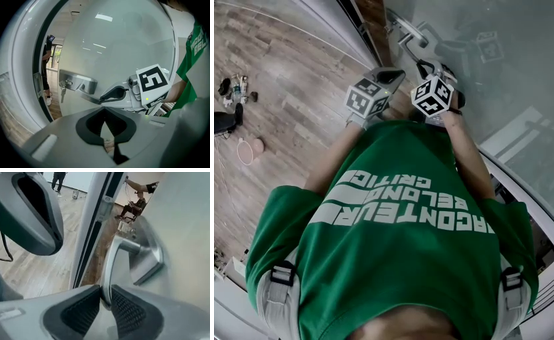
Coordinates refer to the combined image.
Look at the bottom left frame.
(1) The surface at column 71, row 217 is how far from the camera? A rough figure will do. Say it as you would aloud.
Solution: One thousand nine hundred fifty-two millimetres.
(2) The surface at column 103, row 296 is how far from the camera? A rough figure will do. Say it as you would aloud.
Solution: One hundred seven millimetres.
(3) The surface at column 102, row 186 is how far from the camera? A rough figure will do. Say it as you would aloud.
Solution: One hundred sixty-two millimetres.
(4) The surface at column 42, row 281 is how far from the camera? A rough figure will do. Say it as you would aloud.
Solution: Nine hundred nineteen millimetres.
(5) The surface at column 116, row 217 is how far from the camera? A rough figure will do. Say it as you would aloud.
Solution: Three thousand sixteen millimetres.
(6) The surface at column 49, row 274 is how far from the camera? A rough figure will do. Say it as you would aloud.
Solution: Nine hundred ninety-seven millimetres.
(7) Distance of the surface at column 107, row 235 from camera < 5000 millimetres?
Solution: Yes.
